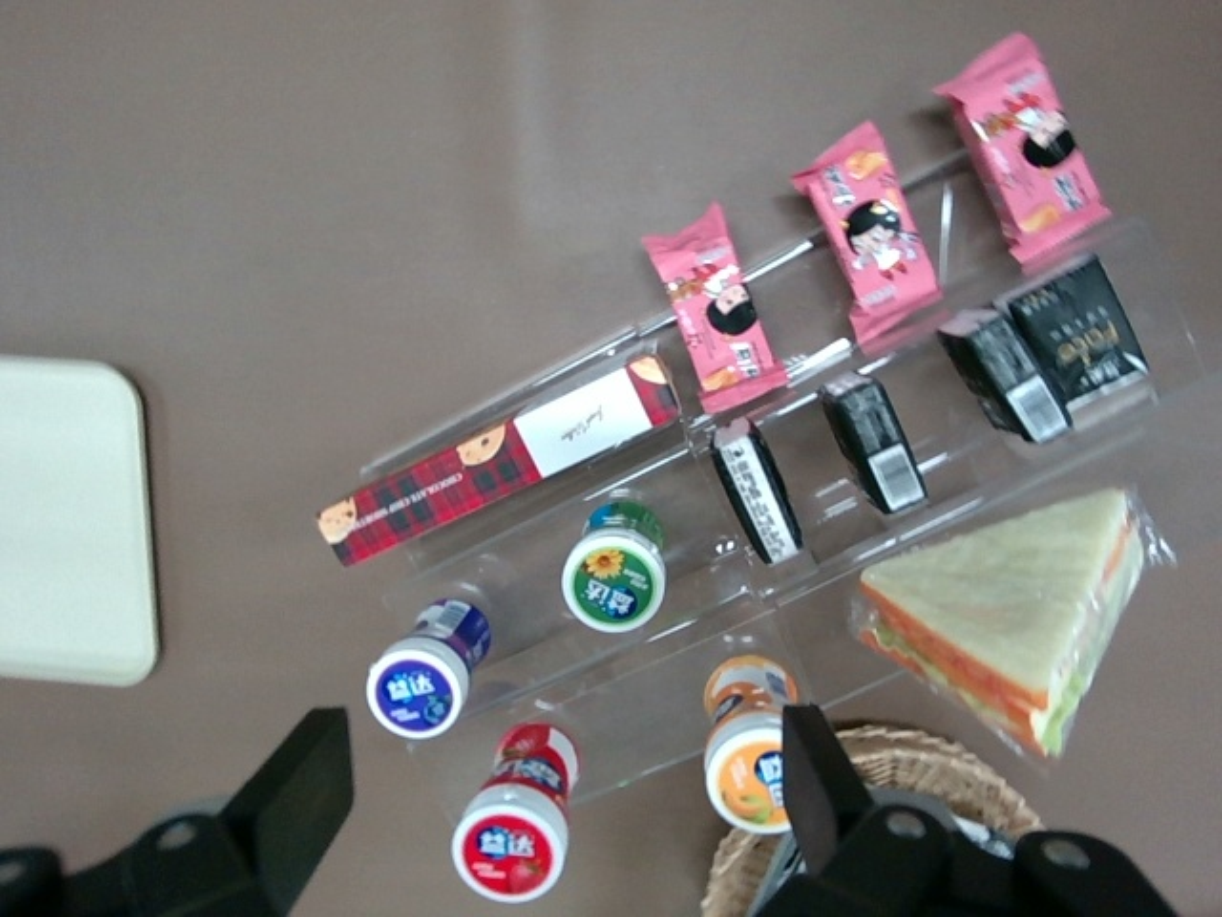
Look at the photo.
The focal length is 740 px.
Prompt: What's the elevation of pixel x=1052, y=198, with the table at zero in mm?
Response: Its height is 68 millimeters.

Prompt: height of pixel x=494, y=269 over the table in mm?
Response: Its height is 0 millimeters.

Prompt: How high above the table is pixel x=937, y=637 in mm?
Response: It's 214 millimeters up.

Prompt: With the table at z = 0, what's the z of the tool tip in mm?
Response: The drop is 400 millimeters.

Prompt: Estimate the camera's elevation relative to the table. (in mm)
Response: The camera is at 542 millimeters.

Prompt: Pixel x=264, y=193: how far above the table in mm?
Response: Its height is 0 millimeters.

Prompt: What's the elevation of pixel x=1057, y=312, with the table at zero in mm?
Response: Its height is 122 millimeters.

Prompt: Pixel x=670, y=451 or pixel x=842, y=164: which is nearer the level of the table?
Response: It's pixel x=670, y=451.

